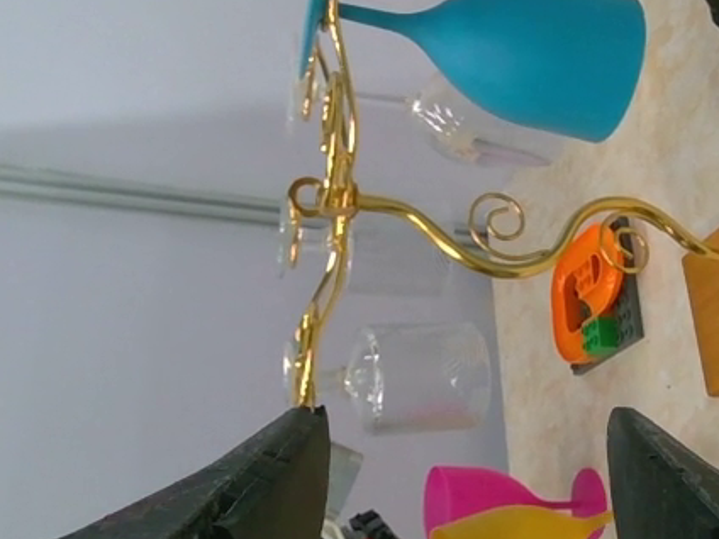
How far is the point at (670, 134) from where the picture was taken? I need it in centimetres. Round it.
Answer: 64cm
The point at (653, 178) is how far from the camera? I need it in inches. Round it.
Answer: 26in
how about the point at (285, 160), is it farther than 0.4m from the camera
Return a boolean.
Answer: true
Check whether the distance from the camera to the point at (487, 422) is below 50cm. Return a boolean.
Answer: false
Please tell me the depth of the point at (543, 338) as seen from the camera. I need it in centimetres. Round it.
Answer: 86cm
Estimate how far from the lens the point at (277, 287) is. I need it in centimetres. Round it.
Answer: 104cm
